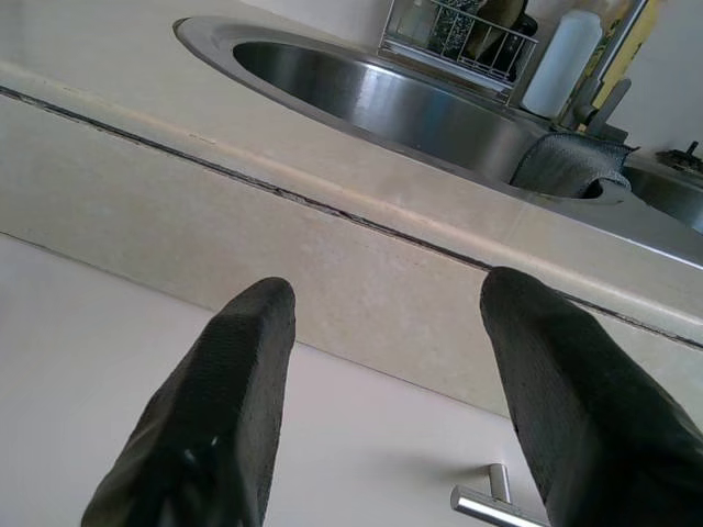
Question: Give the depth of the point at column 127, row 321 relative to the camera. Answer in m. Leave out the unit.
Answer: 0.235

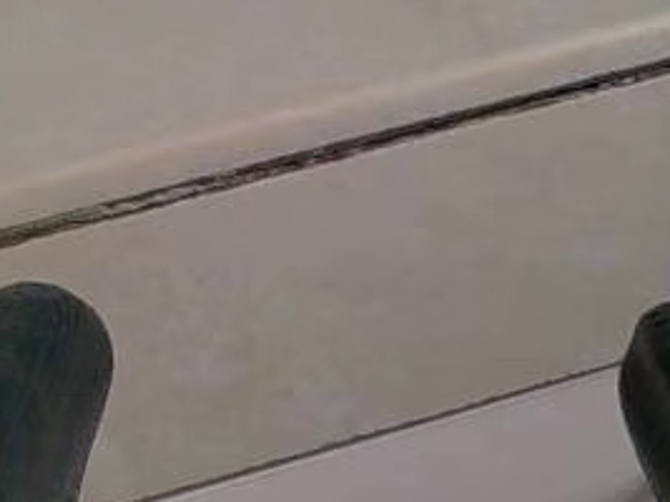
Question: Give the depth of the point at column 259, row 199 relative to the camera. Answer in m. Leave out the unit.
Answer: 0.206

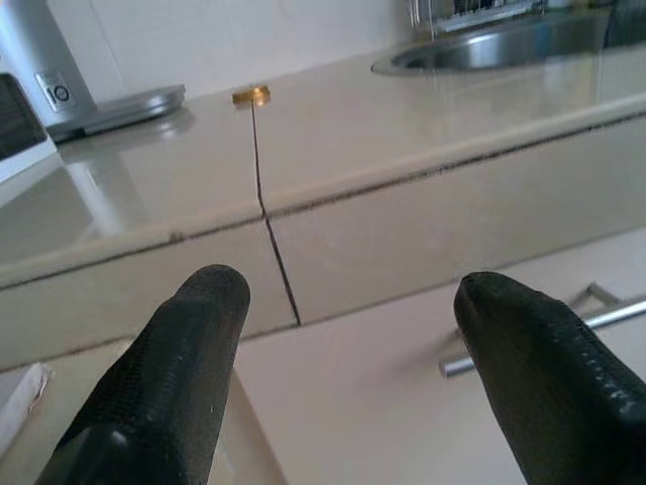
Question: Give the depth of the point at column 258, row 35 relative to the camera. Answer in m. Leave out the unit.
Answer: 0.686

